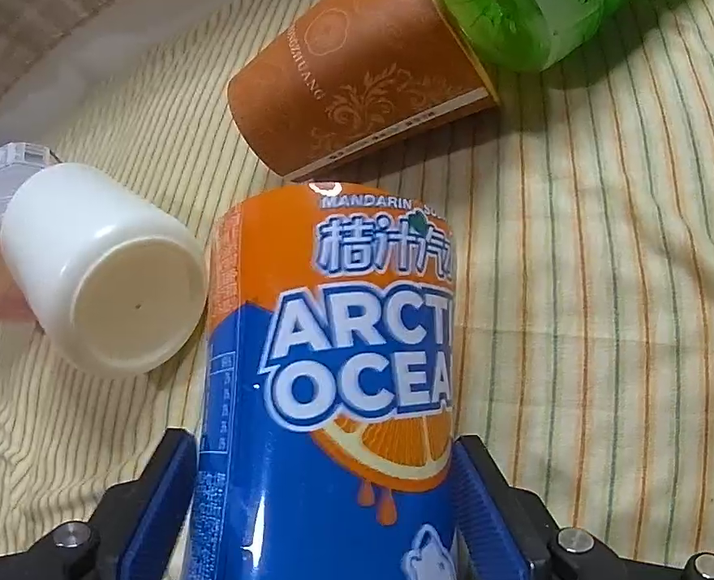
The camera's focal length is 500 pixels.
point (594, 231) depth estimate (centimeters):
14.3
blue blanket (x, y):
no blue blanket in view
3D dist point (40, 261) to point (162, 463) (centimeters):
11.4
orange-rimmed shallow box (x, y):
not in the image
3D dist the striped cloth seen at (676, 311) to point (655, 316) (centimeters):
0.7
